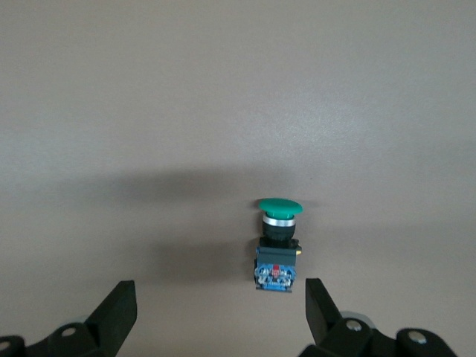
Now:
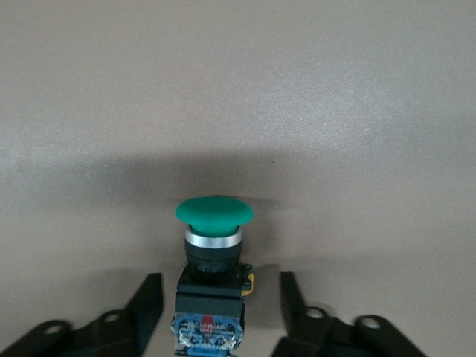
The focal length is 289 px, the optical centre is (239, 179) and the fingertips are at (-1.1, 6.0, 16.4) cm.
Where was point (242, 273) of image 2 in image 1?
[294, 243]
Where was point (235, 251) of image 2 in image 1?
[292, 229]
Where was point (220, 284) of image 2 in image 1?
[284, 247]
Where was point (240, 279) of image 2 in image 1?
[294, 245]
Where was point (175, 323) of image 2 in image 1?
[257, 270]
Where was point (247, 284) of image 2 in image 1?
[299, 248]
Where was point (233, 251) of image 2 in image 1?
[291, 229]
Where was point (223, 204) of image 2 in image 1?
[284, 202]
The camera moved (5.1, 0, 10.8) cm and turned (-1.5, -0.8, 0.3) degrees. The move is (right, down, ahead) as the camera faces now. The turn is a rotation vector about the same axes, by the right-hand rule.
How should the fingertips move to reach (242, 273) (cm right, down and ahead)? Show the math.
Same point in image 1: (294, 243)
Lens distortion: small
With the camera's turn undone = (294, 243) rotated by (1.5, 0.8, -0.3) degrees = (298, 235)
Shift in x = 298 - 242 = 56 px
Pixels from centre = 298 - 239 = 59 px
Depth = (focal length * move right - pixels from centre * move ahead) / shift = (289 * 5.1 - 59 * 10.8) / 56 = (1473.9 - 637.2) / 56 = 836.7 / 56 = 14.9 cm
Right of the camera = (x - centre x) * depth / focal length = (242 - 239) * 14.9 / 289 = 0.2 cm
Down from the camera = (y - centre y) * depth / focal length = (273 - 179) * 14.9 / 289 = 4.8 cm
From the fingertips = (right, down, depth) - fingertips = (0.2, 4.8, 14.9) - (-1.1, 6.0, 16.4) = (1.3, -1.2, -1.5) cm
Between the fingers? maybe
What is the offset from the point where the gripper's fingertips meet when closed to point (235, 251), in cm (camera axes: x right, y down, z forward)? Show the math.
Same point in image 1: (292, 229)
Lens distortion: small
With the camera's turn undone = (292, 229) rotated by (1.5, 0.8, -0.3) degrees = (296, 221)
Shift in x = 296 - 235 = 61 px
Pixels from centre = 296 - 239 = 57 px
Depth = (focal length * move right - pixels from centre * move ahead) / shift = (289 * 5.1 - 57 * 10.8) / 61 = (1473.9 - 615.6) / 61 = 858.3 / 61 = 14.1 cm
Right of the camera = (x - centre x) * depth / focal length = (235 - 239) * 14.1 / 289 = -0.2 cm
Down from the camera = (y - centre y) * depth / focal length = (251 - 179) * 14.1 / 289 = 3.5 cm
From the fingertips = (right, down, depth) - fingertips = (-0.2, 3.5, 14.1) - (-1.1, 6.0, 16.4) = (0.9, -2.5, -2.3) cm
Between the fingers? no
